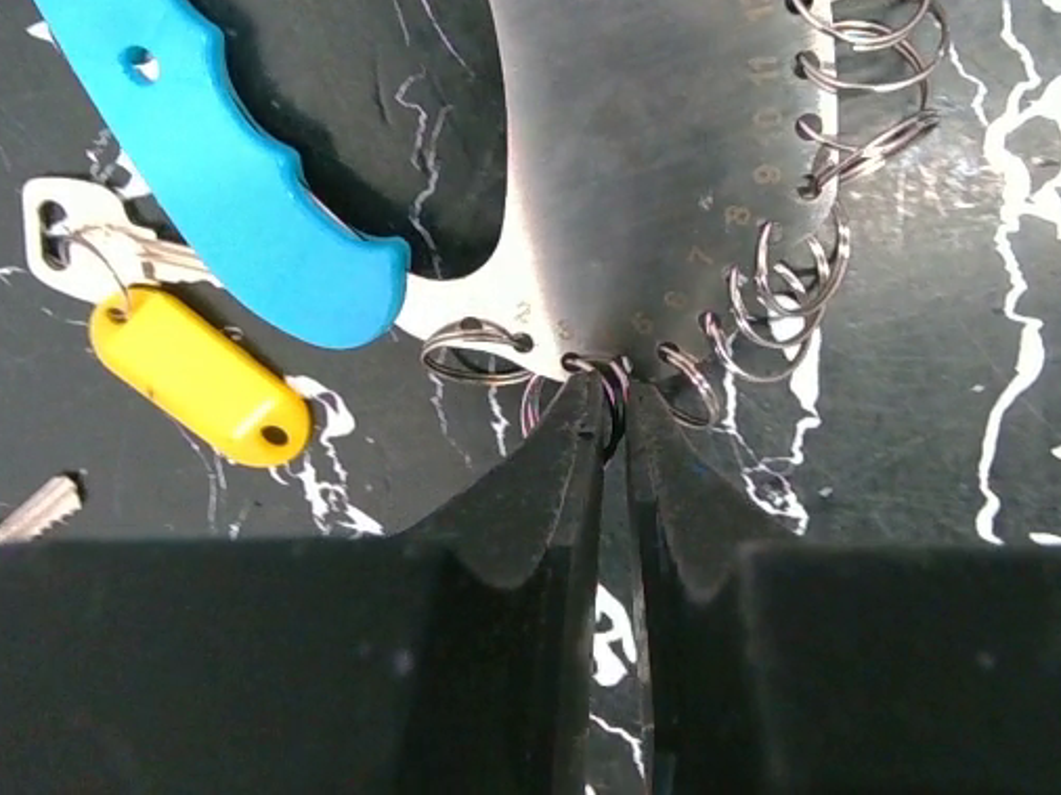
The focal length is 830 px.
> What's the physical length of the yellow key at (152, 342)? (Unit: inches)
1.9 in, roughly.
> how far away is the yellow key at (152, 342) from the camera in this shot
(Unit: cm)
It's 16.4 cm away.
